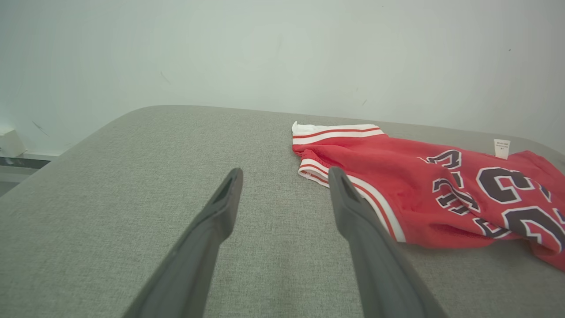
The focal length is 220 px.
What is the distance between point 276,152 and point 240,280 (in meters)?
0.185

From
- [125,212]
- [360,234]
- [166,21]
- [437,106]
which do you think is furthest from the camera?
[437,106]

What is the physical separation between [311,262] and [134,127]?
37.6cm

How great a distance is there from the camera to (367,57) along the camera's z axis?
0.581 m

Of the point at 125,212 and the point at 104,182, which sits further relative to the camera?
the point at 104,182

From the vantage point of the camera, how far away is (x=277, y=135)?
0.362 meters

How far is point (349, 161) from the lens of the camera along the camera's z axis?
0.249m

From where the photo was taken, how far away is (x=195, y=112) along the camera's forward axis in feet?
1.452

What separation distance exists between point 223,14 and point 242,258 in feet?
1.940

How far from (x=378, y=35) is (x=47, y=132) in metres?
1.089

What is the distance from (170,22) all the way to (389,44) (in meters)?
0.581

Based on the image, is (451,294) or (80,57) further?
(80,57)

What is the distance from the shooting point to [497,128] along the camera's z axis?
69.0 centimetres

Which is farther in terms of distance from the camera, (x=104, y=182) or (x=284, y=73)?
(x=284, y=73)

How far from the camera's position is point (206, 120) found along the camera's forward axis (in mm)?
404

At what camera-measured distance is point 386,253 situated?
0.211 ft

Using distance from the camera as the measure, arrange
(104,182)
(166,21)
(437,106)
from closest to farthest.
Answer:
1. (104,182)
2. (166,21)
3. (437,106)

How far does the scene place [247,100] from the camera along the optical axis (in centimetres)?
63.9

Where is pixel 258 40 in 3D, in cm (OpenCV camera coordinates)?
(-6.7, -34.0, 55.8)

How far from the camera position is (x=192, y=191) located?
24.3cm

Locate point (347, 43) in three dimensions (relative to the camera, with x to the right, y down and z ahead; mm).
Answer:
(171, -337, 563)

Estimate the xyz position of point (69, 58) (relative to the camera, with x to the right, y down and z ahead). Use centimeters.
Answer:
(-60.9, -31.3, 56.6)

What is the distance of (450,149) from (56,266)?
0.421 meters
